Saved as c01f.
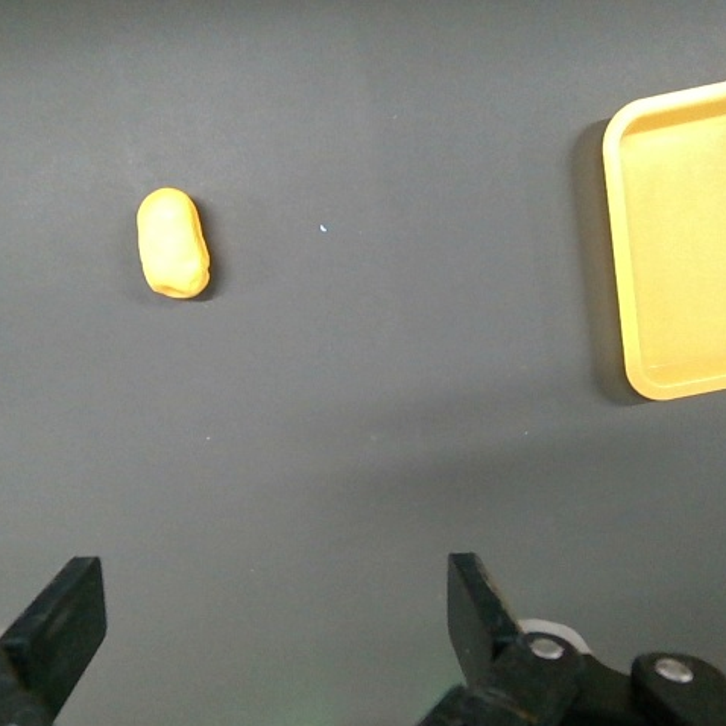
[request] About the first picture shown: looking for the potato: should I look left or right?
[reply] left
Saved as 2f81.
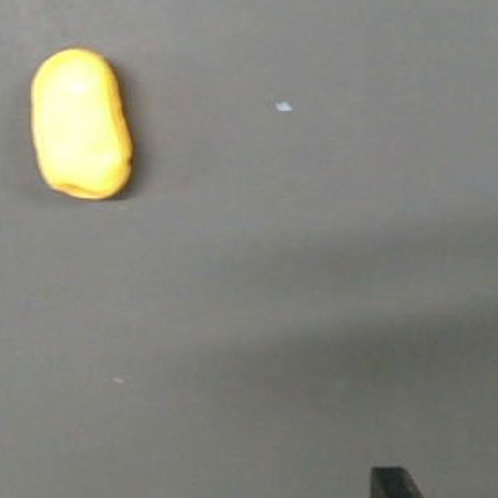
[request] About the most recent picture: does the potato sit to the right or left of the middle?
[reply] left
